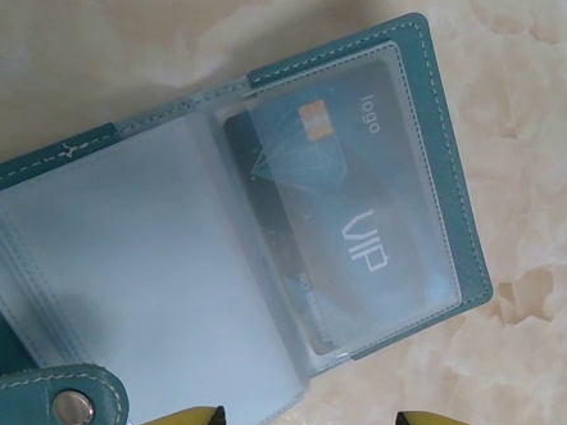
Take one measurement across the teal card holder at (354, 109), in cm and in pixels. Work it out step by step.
Real size ~ 10.0 cm
Opposite edges: (148, 113), (260, 424)
Apparent size = sqrt((260 - 148)**2 + (424 - 113)**2) = 331 px
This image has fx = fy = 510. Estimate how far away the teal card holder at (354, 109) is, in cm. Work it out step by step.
Distance = focal length * real size / apparent size = 510 * 10.0 / 331 = 15.4 cm
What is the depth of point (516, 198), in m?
0.225
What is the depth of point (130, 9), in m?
0.138
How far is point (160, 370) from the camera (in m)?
0.145
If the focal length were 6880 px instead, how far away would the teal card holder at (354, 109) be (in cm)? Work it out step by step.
Distance = focal length * real size / apparent size = 6880 * 10.0 / 331 = 207.9 cm
